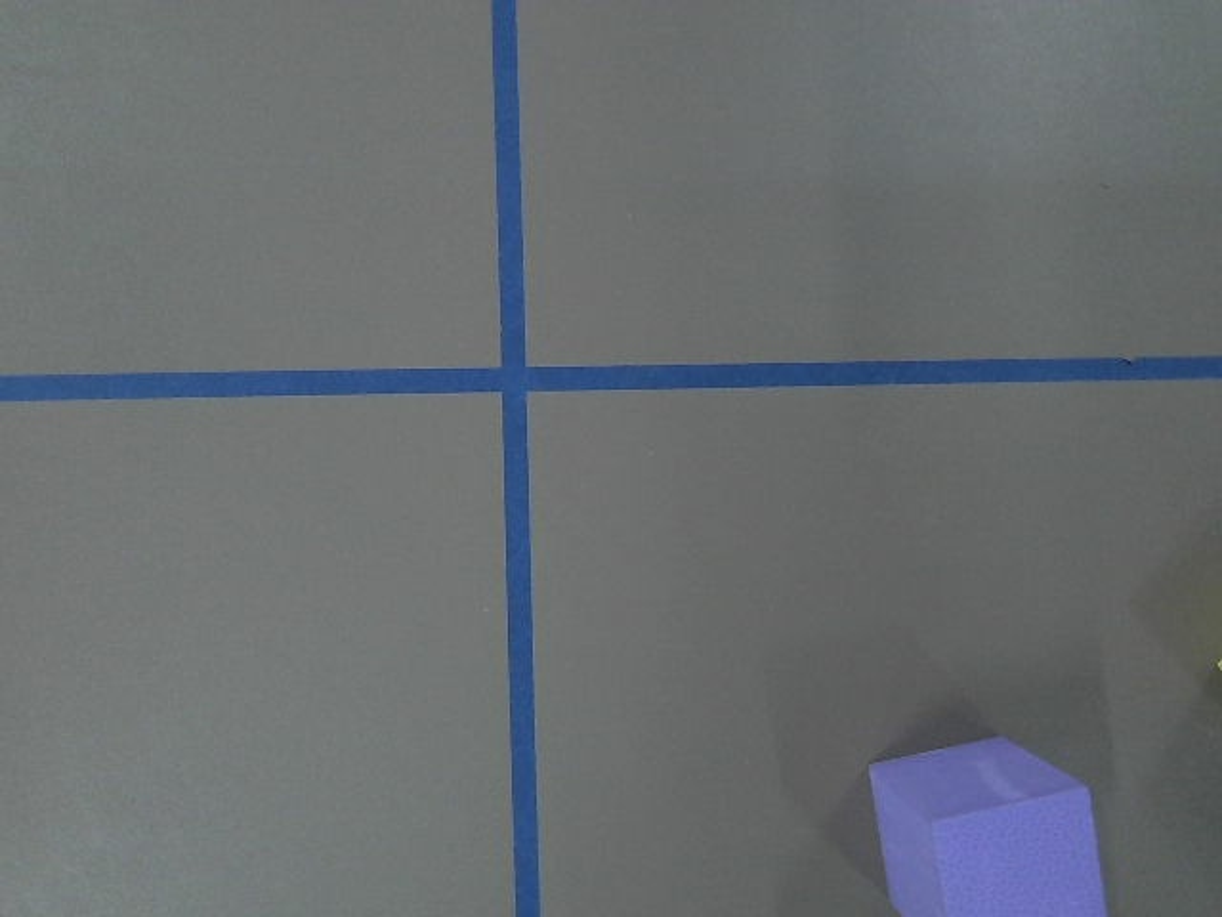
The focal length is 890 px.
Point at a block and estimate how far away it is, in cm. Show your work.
Position in the image: (986, 830)
Endpoints: (882, 850), (1094, 820)
Size in pixels = sqrt((1094 - 882)^2 + (850 - 820)^2) = 214 px
Physical size: about 8.1 cm
Distance = focal length * physical size / size in pixels = 890 * 8.1 / 214 = 33.7 cm
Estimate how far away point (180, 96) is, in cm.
35.0
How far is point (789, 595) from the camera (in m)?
0.372
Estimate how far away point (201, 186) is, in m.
0.351
